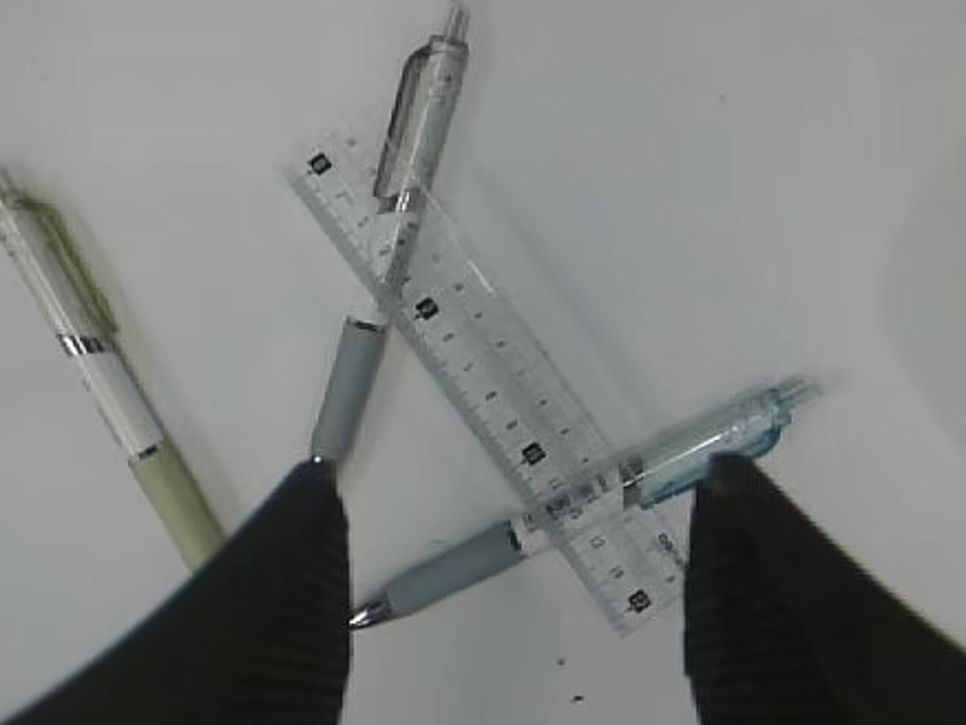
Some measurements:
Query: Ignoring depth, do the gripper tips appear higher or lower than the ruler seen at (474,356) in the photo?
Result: In the photo, the gripper tips appear lower than the ruler seen at (474,356).
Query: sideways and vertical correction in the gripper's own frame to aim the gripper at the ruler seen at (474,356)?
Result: Go 0.7 cm to the left and 7.8 cm down.
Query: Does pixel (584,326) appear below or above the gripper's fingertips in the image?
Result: Pixel (584,326) appears above the gripper's fingertips in the image.
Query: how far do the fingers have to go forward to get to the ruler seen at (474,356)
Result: About 16.8 cm along the axis.
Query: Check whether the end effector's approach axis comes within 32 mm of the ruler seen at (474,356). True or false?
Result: false
